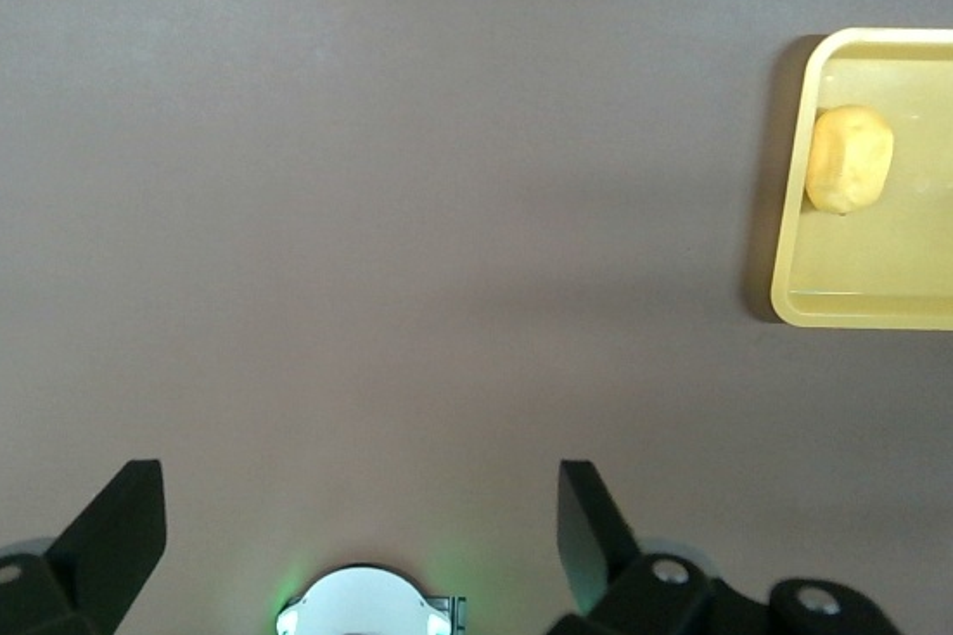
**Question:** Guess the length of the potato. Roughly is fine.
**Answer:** 9 cm

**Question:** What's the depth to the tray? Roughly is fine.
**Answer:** 60 cm

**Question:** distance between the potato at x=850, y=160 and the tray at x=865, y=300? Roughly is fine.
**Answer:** 15 cm

